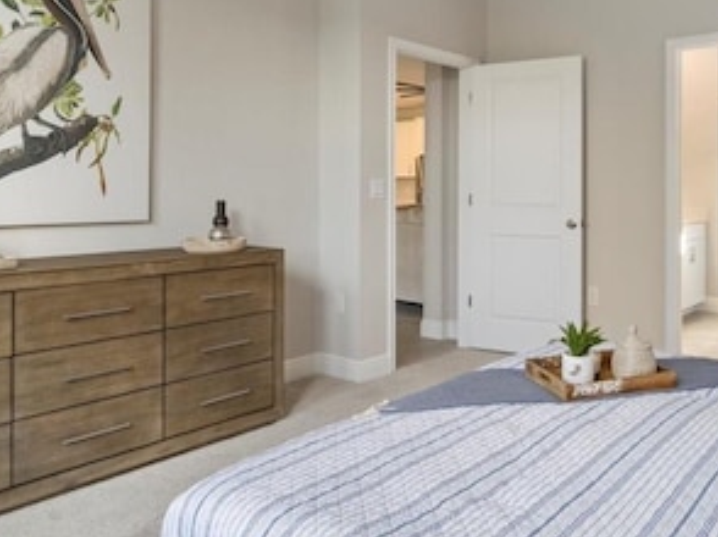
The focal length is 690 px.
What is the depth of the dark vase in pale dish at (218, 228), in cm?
335.5
